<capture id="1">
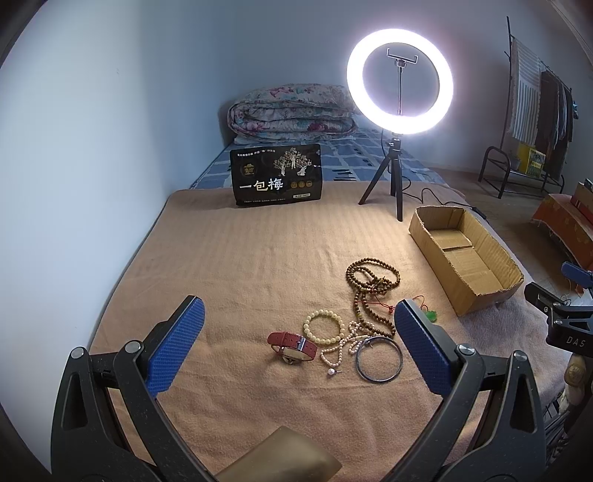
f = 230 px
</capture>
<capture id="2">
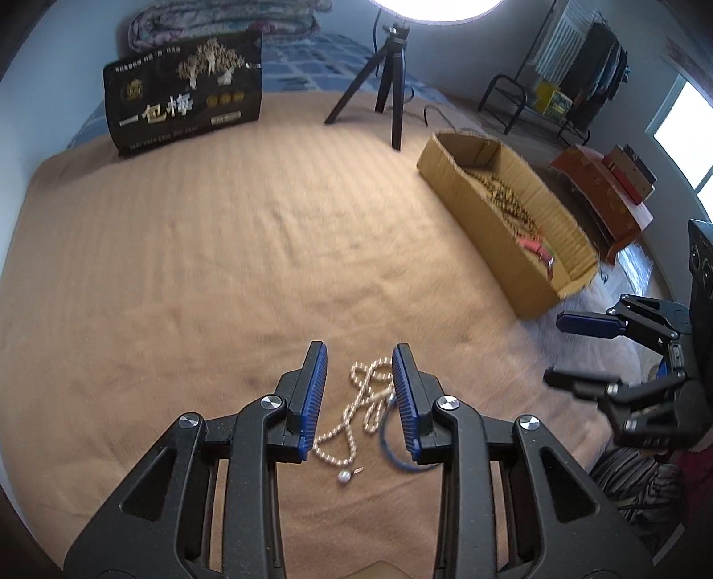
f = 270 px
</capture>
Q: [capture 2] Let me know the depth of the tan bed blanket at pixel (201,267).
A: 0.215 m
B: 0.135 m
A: A
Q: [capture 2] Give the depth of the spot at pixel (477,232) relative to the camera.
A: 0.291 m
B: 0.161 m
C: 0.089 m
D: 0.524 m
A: A
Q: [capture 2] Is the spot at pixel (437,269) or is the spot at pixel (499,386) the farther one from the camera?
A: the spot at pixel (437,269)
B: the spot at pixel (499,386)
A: A
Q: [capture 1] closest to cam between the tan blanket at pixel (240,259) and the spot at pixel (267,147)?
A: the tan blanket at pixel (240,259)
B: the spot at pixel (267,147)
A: A
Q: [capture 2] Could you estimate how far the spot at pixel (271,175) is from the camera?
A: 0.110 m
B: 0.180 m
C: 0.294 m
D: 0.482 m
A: C
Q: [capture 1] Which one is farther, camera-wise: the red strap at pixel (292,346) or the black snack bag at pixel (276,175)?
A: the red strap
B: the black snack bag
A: B
